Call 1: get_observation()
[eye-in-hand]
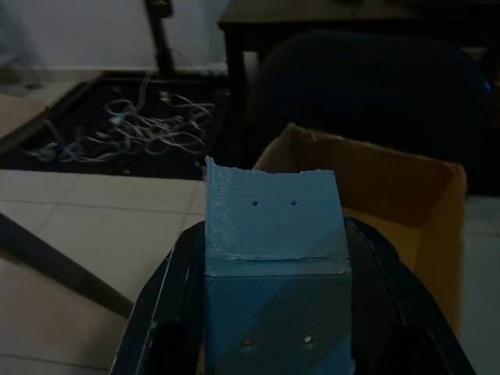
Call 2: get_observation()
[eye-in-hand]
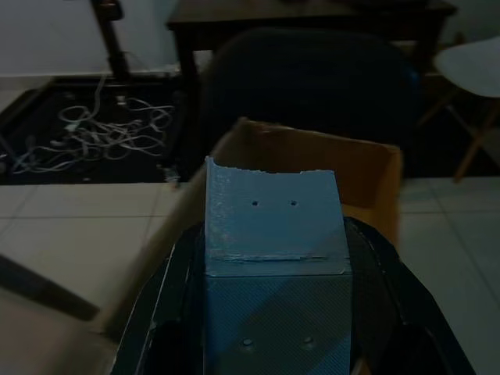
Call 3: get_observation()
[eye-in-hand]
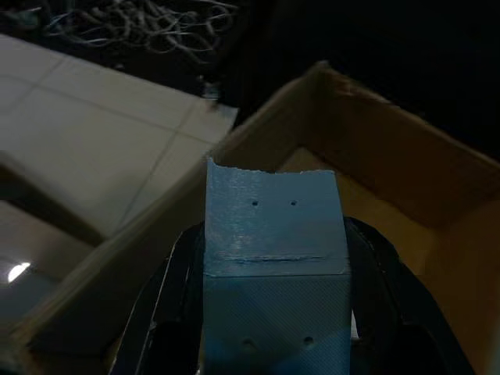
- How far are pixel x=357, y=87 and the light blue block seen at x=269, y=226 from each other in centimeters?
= 40.5
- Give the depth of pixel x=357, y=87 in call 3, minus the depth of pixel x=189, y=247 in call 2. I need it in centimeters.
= 36.0
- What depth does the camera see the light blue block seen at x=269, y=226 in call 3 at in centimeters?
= 9.3
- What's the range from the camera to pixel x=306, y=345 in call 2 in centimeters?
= 8.9
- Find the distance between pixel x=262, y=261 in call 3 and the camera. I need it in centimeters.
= 8.6
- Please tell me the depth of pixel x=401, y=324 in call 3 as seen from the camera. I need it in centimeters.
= 6.5
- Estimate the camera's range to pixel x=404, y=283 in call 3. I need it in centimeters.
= 7.3
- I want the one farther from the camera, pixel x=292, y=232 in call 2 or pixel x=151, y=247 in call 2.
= pixel x=151, y=247 in call 2
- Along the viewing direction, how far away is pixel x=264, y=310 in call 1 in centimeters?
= 8.2
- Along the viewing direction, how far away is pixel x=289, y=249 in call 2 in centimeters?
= 8.8
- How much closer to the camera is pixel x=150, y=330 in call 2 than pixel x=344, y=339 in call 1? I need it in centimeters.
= 2.2
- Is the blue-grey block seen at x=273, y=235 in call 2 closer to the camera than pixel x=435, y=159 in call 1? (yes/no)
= yes
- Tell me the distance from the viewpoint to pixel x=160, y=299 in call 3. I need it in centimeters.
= 7.0
